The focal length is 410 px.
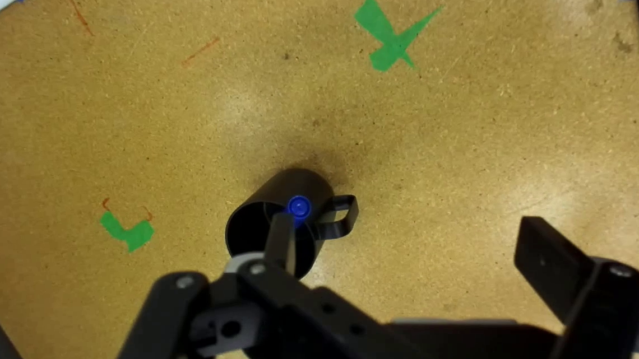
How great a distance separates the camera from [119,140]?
497 millimetres

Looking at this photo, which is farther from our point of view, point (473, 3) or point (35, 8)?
point (35, 8)

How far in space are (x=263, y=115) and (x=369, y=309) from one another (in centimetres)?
25.2

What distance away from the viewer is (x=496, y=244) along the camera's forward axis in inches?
16.08

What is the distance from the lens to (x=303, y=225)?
33.7cm

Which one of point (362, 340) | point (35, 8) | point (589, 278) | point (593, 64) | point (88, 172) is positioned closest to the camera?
point (362, 340)

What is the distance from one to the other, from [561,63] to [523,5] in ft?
0.192

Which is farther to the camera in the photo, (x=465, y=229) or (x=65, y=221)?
(x=65, y=221)

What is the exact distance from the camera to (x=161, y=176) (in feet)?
1.632

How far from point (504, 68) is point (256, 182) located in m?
0.275

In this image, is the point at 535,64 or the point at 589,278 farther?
the point at 535,64

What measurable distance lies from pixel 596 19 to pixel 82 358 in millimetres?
801

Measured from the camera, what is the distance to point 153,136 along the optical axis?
0.482 meters

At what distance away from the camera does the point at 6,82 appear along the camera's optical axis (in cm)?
51.6

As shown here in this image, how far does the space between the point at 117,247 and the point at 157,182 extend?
0.126 metres

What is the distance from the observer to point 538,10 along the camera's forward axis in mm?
337

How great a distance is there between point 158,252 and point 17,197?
0.222 meters

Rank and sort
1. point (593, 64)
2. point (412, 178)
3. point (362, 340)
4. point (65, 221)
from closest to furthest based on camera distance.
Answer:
point (362, 340), point (593, 64), point (412, 178), point (65, 221)

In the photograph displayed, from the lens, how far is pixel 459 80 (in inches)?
14.59

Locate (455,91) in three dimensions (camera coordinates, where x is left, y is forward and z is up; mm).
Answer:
(-125, 374, 81)

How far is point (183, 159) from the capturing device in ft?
1.578

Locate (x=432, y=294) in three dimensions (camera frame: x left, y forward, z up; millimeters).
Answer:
(-124, 446, -126)

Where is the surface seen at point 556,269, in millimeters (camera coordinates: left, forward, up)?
(-77, 131, -29)
